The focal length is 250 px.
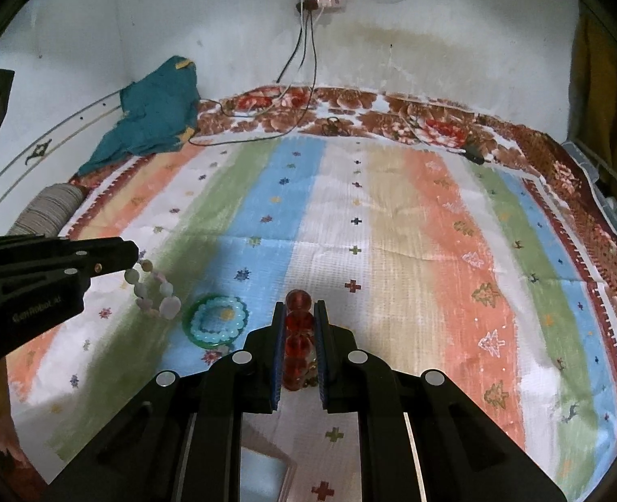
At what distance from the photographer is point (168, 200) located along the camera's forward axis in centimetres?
44.4

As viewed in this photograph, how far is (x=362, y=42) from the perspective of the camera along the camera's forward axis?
632mm

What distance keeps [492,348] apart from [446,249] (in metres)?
0.164

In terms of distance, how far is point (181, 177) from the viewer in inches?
20.06

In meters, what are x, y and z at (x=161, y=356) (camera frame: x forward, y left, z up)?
(0.230, 0.168, -0.121)

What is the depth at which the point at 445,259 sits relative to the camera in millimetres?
320

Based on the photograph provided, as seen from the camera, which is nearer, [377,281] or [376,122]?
[377,281]

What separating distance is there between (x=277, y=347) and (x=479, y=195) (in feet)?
1.788

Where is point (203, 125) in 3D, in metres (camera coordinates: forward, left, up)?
(0.738, 0.366, 0.441)

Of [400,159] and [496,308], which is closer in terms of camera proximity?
[496,308]

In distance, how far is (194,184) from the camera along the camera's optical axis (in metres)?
0.481

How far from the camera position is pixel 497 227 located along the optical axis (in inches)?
14.64

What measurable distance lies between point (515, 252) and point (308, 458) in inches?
17.60

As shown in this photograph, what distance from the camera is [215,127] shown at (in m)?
0.718

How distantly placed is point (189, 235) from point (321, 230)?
21.4cm

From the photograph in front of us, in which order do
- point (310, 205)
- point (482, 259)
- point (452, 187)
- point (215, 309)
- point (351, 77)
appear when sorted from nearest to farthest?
point (215, 309), point (482, 259), point (310, 205), point (452, 187), point (351, 77)

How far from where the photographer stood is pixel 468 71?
0.591 m
